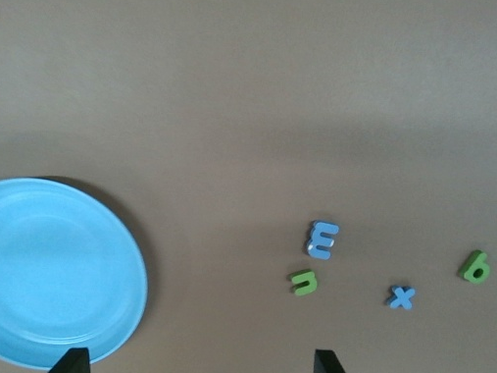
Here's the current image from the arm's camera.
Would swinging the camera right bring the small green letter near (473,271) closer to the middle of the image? yes
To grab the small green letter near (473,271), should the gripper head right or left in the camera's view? right
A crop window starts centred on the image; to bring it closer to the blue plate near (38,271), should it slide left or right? left
